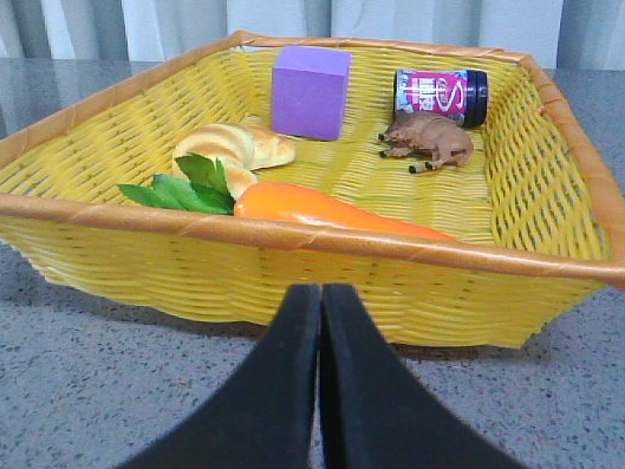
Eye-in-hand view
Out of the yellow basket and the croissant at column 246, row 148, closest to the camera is the yellow basket.
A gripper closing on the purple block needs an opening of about six centimetres.
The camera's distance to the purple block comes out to forty-six centimetres.
